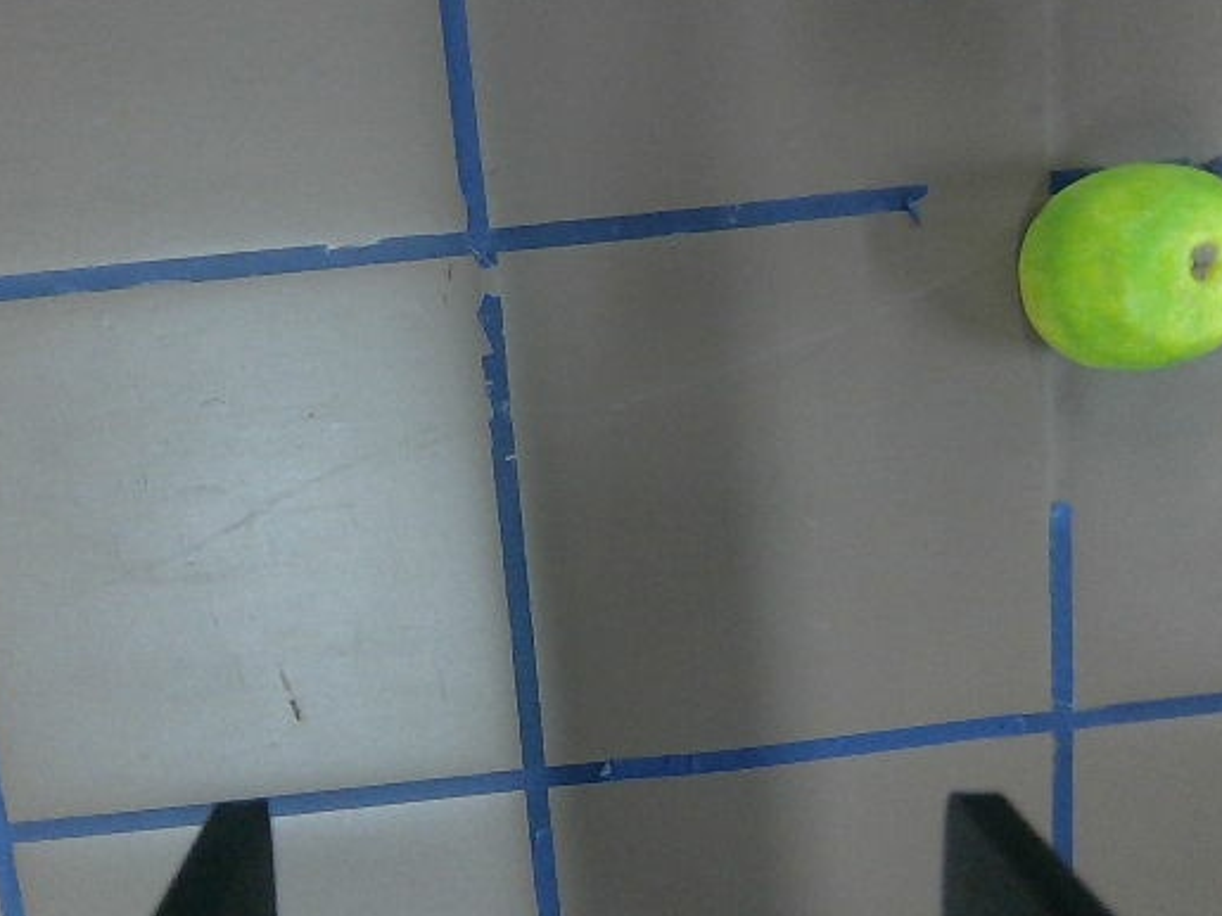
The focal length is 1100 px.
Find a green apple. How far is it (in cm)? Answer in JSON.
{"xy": [1140, 269], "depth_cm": 40.0}
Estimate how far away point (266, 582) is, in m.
0.47
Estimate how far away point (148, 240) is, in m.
0.45
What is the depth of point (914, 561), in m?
0.48
